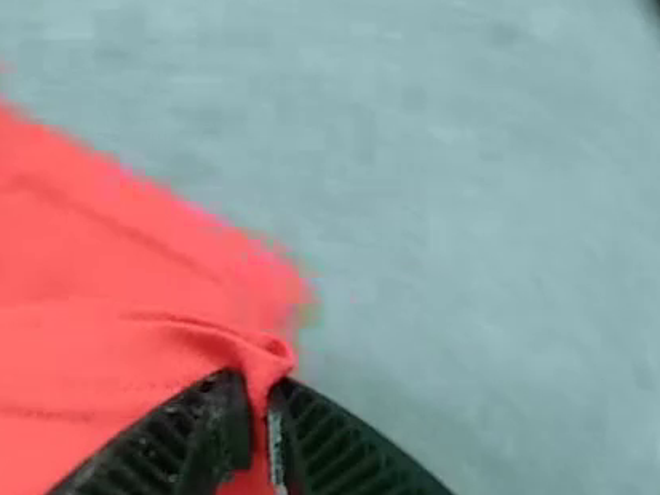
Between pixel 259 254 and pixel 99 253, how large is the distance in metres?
0.054

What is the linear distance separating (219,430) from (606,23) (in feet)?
0.914

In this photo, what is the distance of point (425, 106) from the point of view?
0.300 metres

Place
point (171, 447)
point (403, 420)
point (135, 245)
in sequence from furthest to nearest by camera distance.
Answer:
point (403, 420) → point (135, 245) → point (171, 447)

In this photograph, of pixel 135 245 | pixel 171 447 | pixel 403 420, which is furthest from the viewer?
pixel 403 420

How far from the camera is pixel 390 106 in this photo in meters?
0.296

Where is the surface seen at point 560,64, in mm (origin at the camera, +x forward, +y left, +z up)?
(318, -97, 78)

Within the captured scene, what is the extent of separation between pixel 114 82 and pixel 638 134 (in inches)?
8.71

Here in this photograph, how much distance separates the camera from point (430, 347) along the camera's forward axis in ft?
0.937

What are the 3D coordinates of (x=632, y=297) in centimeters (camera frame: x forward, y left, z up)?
(31.5, -12.7, -2.1)

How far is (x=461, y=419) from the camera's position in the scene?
28.4 centimetres

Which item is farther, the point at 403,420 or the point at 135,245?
the point at 403,420

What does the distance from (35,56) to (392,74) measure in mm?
136

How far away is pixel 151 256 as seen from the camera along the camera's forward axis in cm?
22.1

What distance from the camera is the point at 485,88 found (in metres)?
0.307

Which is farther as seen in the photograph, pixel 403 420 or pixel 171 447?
pixel 403 420

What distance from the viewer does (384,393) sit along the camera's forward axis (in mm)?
276

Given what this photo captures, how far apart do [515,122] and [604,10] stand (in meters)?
0.068

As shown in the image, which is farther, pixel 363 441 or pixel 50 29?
pixel 50 29

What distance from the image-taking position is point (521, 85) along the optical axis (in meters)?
0.312

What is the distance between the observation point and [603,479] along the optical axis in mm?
301

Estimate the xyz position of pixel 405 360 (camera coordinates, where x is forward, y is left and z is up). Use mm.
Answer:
(282, -29, -44)

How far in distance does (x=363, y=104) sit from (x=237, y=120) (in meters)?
0.052
